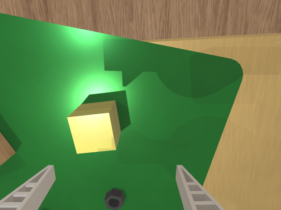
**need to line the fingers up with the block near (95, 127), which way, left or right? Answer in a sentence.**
That's left.

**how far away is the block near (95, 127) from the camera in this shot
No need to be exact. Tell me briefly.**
Roughly 143 mm from the viewpoint.

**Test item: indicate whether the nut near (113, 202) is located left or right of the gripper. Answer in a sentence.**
It's left for the nut near (113, 202).

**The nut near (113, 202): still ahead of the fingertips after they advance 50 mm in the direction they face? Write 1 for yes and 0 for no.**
1

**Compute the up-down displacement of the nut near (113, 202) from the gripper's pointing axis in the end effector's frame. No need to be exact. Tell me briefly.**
A correction of 112 mm down.

